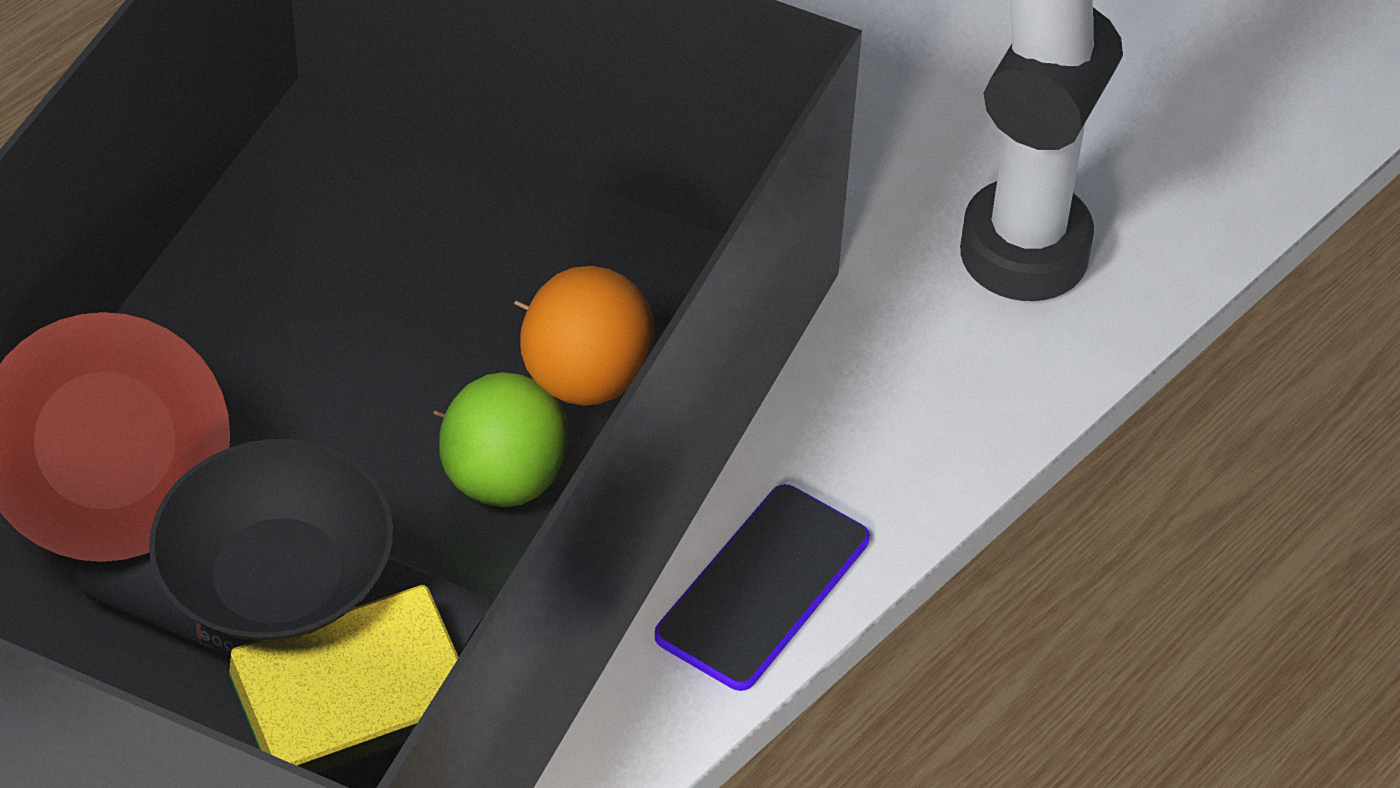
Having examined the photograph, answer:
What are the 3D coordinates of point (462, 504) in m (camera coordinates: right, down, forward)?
(-0.144, 0.067, 1.978)

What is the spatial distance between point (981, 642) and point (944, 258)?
96.7 cm

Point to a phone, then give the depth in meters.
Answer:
(762, 587), 1.940 meters

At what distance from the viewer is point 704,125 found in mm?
2054

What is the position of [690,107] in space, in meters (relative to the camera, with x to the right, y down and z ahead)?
(-0.006, -0.180, 2.047)

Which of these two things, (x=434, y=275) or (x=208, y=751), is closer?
(x=208, y=751)

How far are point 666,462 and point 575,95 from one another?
0.320 metres

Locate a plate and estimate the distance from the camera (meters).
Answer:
(101, 431), 1.861 meters

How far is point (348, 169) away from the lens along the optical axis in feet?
7.048

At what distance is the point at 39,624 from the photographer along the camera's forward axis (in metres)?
1.913

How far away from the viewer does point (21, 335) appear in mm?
1953

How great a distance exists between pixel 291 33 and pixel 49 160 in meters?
0.298

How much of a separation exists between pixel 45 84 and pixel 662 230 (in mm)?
1490

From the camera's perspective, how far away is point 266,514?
5.964ft

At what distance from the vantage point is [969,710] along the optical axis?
117.30 inches

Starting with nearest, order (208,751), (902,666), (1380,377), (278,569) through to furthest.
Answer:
(208,751), (278,569), (902,666), (1380,377)

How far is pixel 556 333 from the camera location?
1.907 m

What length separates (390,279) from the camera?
208.9cm
